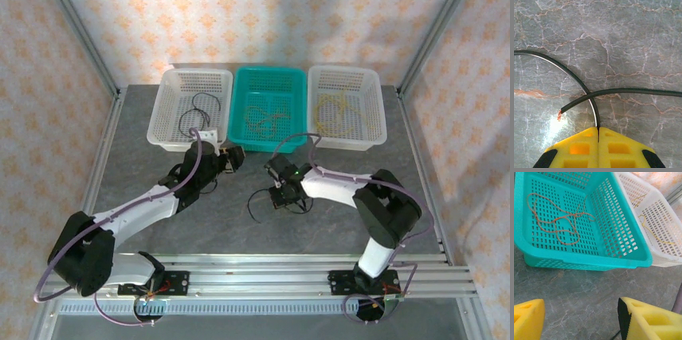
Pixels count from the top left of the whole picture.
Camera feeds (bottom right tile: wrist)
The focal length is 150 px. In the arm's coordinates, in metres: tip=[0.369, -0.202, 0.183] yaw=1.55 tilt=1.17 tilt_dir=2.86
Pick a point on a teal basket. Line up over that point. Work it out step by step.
Teal basket: at (584, 261)
Going straight down, the gripper lands at: (523, 335)
Gap right in the picture ~ 0.042 m
Gap up in the picture ~ 0.081 m
Picture right, in the arm's axes = (cos(yaw), sin(yaw)) = (cos(1.55), sin(1.55)) = (0.021, 1.000)
Picture up, in the arm's axes = (-sin(yaw), cos(yaw)) = (-1.000, 0.021)
Move = gap right * picture right + gap up * picture up = 0.042 * (0.021, 1.000) + 0.081 * (-1.000, 0.021) = (-0.080, 0.044) m
Target = tip + move = (0.369, -0.202) + (-0.080, 0.044) = (0.289, -0.158) m
Distance to move = sqrt((-0.080)**2 + 0.044**2) = 0.091 m
Lined up before moving (within 0.02 m)? 0.091 >= 0.02, so no
